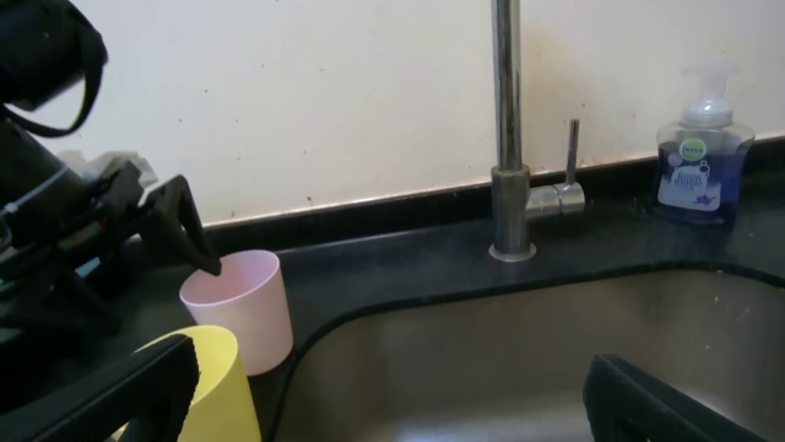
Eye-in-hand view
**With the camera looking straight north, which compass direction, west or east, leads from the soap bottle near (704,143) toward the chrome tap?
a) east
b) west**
b

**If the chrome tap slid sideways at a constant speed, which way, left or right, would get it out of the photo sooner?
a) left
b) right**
b

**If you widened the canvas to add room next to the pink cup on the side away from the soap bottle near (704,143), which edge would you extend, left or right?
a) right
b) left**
b

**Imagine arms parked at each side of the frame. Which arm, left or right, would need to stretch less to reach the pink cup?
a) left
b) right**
a

